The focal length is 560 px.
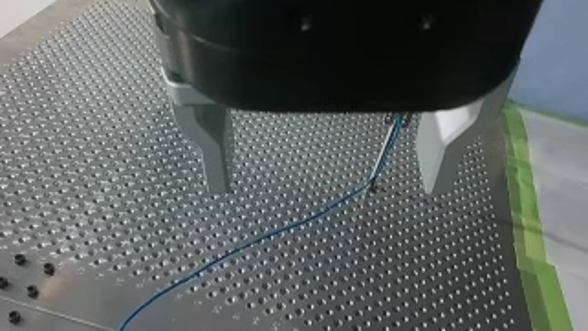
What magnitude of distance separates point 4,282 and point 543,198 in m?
0.71

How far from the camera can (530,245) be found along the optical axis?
2.409 feet

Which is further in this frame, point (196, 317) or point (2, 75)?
point (2, 75)

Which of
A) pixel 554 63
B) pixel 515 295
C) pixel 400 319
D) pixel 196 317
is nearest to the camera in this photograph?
pixel 196 317

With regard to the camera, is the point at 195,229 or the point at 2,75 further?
the point at 2,75

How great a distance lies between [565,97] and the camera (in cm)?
119.4

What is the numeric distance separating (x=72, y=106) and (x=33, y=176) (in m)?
0.15

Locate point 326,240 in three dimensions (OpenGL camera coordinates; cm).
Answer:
(3.9, -8.9, -65.7)

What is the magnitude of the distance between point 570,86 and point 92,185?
1016mm

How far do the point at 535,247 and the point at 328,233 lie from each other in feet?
0.92

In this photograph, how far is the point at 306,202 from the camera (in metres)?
0.70

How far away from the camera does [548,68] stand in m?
1.23

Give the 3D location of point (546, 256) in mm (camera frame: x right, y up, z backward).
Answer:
(325, -118, -725)

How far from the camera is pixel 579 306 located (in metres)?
0.67

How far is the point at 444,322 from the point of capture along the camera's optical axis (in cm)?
59.9

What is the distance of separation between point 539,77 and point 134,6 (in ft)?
2.81

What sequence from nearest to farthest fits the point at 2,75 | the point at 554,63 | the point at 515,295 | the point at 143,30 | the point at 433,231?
the point at 515,295
the point at 433,231
the point at 2,75
the point at 143,30
the point at 554,63

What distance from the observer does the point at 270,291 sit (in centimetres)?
57.9

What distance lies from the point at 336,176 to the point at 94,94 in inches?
14.20

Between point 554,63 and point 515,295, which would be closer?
point 515,295

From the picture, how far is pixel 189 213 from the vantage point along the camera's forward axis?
64.3cm

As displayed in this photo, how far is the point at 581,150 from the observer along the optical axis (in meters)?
0.98

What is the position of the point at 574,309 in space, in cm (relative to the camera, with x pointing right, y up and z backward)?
(32.7, -16.9, -65.9)
